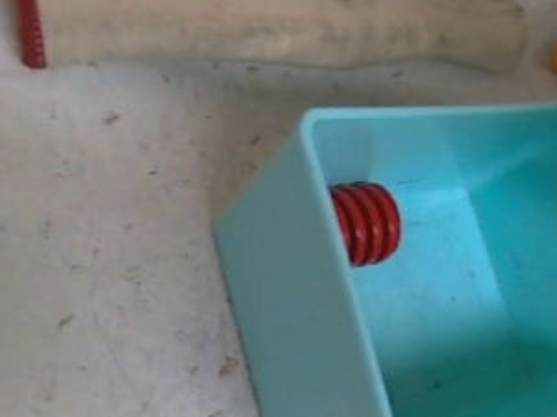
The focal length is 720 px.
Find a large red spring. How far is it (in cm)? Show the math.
Pixel: (367, 210)
Opposite edges: (359, 183), (380, 260)
Apparent size = sqrt((380 - 359)**2 + (260 - 183)**2) = 80 px
Real size ~ 2.8 cm
Depth = focal length * real size / apparent size = 720 * 2.8 / 80 = 25.2 cm
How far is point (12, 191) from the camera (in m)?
0.218
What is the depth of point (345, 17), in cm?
27.7
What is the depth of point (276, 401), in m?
0.231
